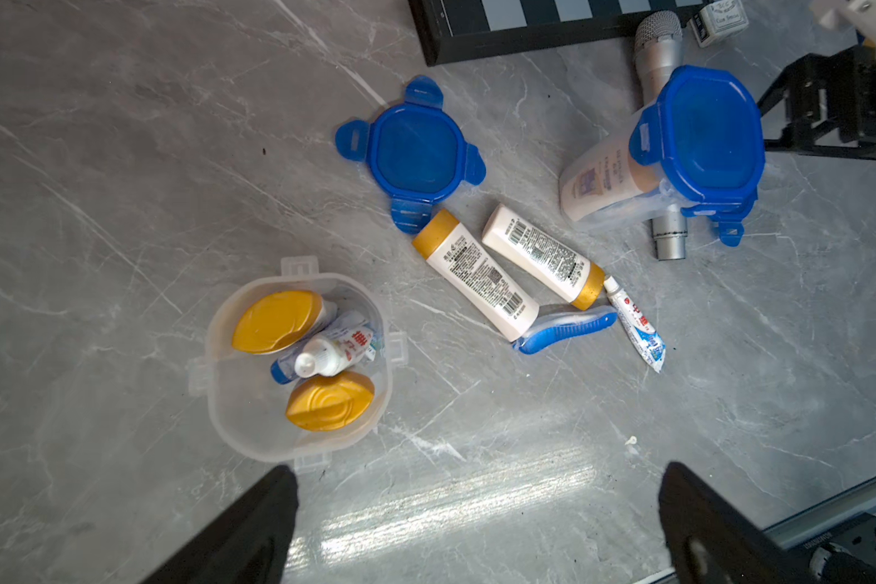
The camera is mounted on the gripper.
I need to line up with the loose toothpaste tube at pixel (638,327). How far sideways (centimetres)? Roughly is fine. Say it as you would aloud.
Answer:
Right fifteen centimetres.
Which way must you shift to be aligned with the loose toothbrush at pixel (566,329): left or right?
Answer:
Right.
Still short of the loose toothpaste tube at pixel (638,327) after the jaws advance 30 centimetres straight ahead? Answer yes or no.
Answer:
No.
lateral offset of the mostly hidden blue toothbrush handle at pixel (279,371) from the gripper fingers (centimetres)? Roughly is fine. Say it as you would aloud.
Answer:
Left ten centimetres.
